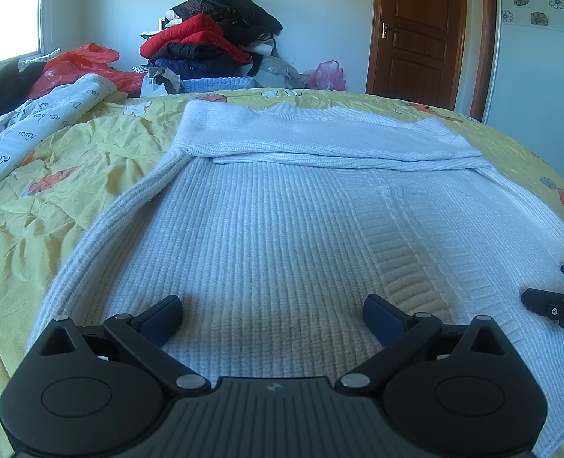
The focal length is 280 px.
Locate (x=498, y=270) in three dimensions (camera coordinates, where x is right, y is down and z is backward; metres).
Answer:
(0.168, 0.031, -0.169)

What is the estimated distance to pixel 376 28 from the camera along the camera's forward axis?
1.773 metres

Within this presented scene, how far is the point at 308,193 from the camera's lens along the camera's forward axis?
236 mm

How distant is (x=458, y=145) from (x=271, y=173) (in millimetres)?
286

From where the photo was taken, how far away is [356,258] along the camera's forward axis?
0.176m

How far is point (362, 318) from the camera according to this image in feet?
0.456

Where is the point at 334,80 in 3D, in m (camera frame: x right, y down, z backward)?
(0.400, -1.108, -1.875)

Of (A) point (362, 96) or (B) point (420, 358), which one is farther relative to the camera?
(A) point (362, 96)

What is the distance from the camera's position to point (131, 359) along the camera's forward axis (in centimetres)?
6.8

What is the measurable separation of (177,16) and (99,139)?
1718 millimetres

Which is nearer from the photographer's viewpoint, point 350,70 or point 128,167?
point 128,167

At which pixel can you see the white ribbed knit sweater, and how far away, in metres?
(278, 222), 0.201 metres

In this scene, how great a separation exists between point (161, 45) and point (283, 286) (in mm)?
1850

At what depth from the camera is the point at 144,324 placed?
0.095 m

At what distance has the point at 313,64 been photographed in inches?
79.57

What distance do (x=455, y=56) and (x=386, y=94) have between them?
0.831 metres

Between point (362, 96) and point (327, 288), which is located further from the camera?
point (362, 96)

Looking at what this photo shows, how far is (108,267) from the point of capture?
0.150 metres
